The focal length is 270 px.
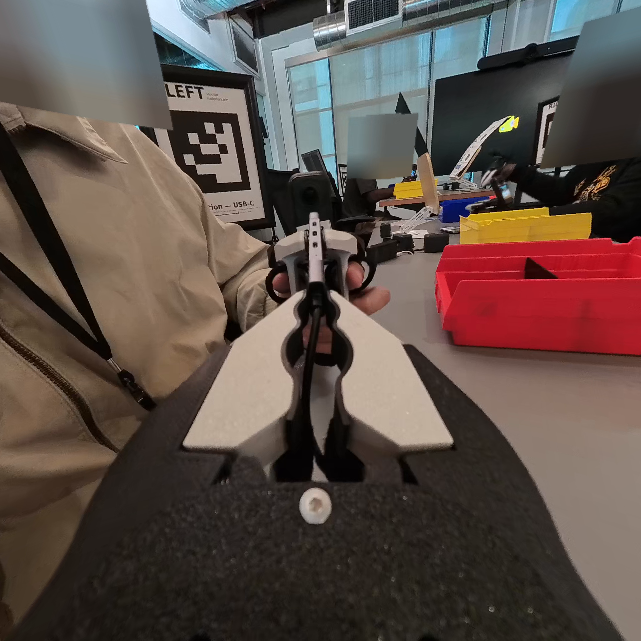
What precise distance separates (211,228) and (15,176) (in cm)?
22.0

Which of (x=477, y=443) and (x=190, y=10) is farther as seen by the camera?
(x=190, y=10)

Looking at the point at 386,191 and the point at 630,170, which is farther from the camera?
the point at 386,191

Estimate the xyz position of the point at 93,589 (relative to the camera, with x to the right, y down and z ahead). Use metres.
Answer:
(-0.034, 0.040, 0.040)

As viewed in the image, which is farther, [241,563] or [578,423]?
[578,423]

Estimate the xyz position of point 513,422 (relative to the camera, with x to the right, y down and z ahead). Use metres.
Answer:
(0.189, 0.100, 0.263)

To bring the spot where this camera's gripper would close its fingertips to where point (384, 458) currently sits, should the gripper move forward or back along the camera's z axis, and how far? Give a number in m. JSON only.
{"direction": "back", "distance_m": 0.088}

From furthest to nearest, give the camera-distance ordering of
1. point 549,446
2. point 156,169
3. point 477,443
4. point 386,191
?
1. point 386,191
2. point 156,169
3. point 549,446
4. point 477,443

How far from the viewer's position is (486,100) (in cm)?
295.4

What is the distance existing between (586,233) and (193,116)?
1.04 m

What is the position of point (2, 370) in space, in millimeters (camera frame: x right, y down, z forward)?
(-248, 39, 210)

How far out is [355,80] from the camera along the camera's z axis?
4339mm

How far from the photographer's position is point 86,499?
23.9 cm

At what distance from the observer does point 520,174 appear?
1.12m

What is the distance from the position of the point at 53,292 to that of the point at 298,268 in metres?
0.23

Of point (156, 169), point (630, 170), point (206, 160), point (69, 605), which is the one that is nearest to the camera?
point (69, 605)

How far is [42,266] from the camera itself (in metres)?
0.24

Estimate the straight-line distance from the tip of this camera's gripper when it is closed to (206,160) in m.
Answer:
0.60

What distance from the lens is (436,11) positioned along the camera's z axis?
322.8 centimetres

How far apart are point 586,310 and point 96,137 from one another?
56.7 cm

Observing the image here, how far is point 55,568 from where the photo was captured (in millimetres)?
211

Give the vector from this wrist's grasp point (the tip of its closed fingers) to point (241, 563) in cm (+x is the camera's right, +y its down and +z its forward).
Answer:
(-1.2, 5.4, -10.9)

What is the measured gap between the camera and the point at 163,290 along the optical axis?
33.2cm

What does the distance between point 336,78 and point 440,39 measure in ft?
5.08

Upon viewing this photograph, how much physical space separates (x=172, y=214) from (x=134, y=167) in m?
0.06

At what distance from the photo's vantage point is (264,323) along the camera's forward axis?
10.6cm

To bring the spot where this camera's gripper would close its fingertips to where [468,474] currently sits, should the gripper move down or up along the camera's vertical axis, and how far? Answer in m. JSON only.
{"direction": "down", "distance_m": 0.048}
